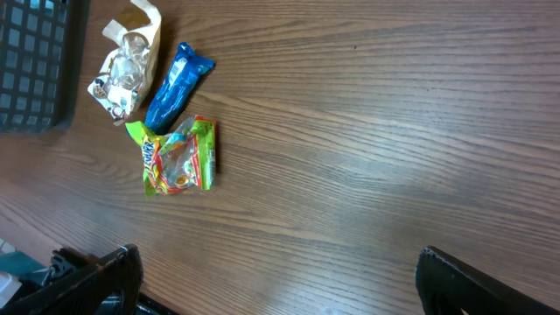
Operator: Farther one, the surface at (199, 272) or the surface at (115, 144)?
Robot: The surface at (115, 144).
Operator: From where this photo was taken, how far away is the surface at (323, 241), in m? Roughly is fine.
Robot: 0.38 m.
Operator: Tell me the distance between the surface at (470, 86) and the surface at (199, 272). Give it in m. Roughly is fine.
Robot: 0.46 m.
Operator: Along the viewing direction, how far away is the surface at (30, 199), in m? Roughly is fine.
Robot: 0.66 m.
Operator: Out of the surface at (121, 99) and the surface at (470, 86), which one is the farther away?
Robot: The surface at (121, 99).
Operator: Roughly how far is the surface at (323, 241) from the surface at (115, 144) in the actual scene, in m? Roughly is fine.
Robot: 0.43 m.
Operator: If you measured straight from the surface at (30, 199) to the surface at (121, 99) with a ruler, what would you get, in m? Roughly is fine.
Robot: 0.42 m.
